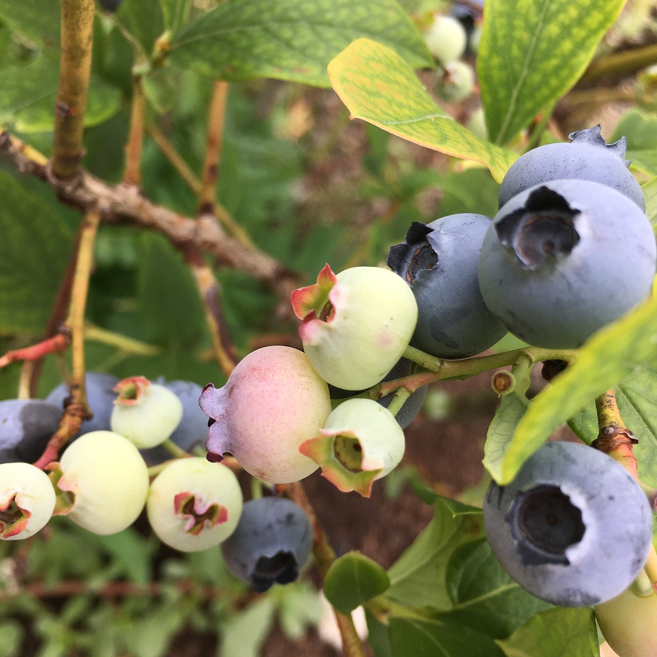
- What is the depth separation between the green leaf at 405,104 and the twig at 77,344, the farther of the two?
- approximately 2.3 centimetres
- Give me the range from the camera to the unripe green blueberry at 267,413.
- approximately 7.7 centimetres
- Tell me the distance between the camera and the ripe blue blueberry at 570,525.
- approximately 7.6 centimetres
- Need depth of the spot at pixel 280,437 from the camera.
- approximately 7.7 centimetres
- How far apart are the spot at pixel 131,418 and the spot at pixel 280,437 in real space, point to point?
- approximately 3.1 centimetres
- For this image, is the camera closer to the spot at pixel 555,325 or not, when compared with the spot at pixel 182,37? Answer yes or no.
- yes
